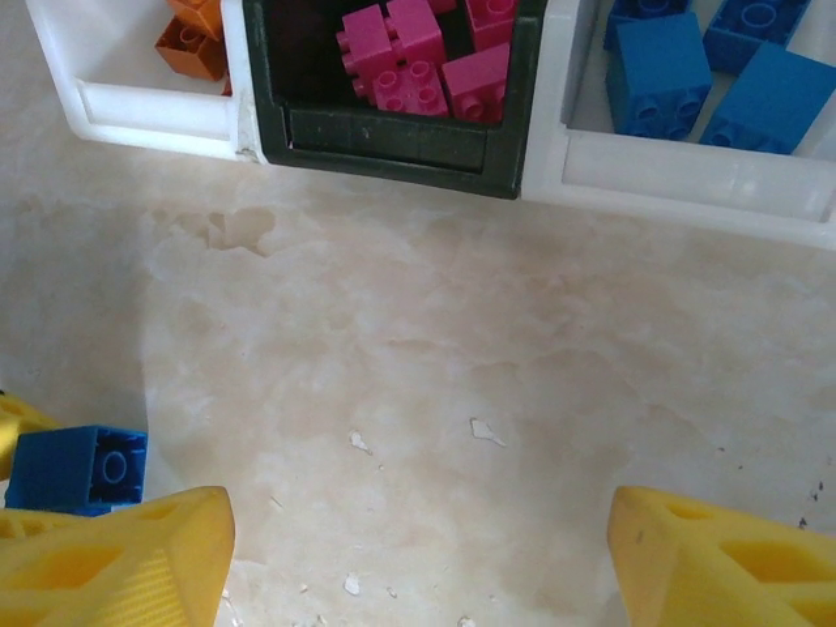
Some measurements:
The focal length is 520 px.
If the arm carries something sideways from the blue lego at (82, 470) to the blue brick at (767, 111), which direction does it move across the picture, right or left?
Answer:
right
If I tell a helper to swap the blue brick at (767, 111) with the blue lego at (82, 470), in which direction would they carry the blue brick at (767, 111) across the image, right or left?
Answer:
left
